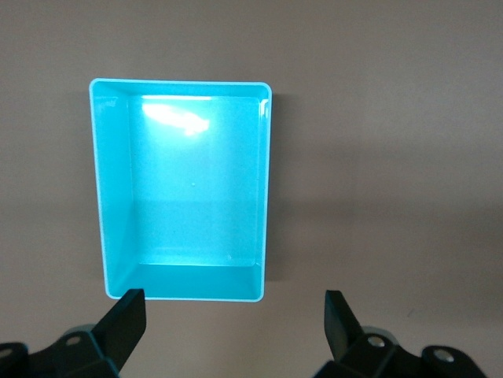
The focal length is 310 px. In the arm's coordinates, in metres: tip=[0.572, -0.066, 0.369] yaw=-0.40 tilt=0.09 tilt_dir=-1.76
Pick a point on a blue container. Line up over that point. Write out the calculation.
Blue container: at (182, 146)
Going straight down, the gripper lands at: (244, 190)
Gap right in the image ≈ -0.102 m
Gap up in the image ≈ 0.080 m
Image right, in the arm's axes = (cos(yaw), sin(yaw)) = (cos(-0.40), sin(-0.40)) = (0.921, -0.389)
Image up, in the arm's axes = (-sin(yaw), cos(yaw)) = (0.389, 0.921)
Move = gap right * image right + gap up * image up = -0.102 * (0.921, -0.389) + 0.080 * (0.389, 0.921) = (-0.063, 0.113) m
New position = tip + move = (0.572, -0.066) + (-0.063, 0.113) = (0.509, 0.047) m
Length of the move = sqrt((-0.063)^2 + 0.113^2) = 0.129 m
Already lined up (within 0.02 m)? 0.129 >= 0.02, so no
